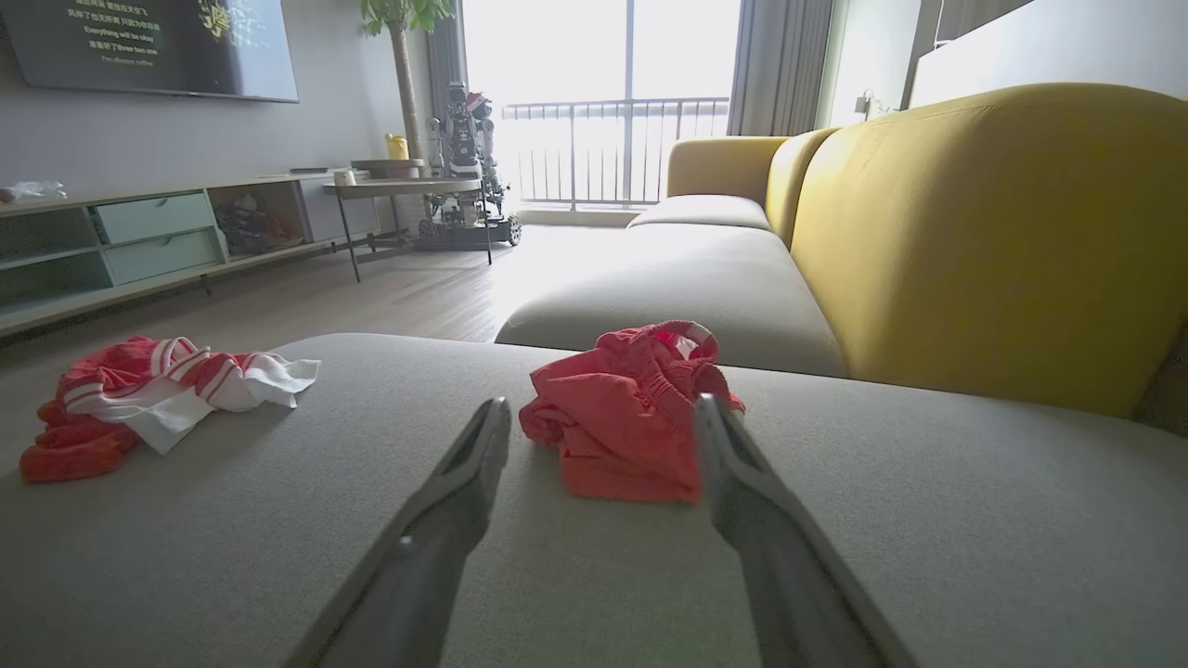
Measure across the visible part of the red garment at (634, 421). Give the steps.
Physical span ≈ 12.3 cm
Opposite edges: (599, 337), (668, 499)
Span in the image = √((668 - 599)² + (499 - 337)²) = 176 px
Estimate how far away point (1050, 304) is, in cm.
46.9
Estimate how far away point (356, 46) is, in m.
2.829
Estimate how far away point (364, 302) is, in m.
1.902
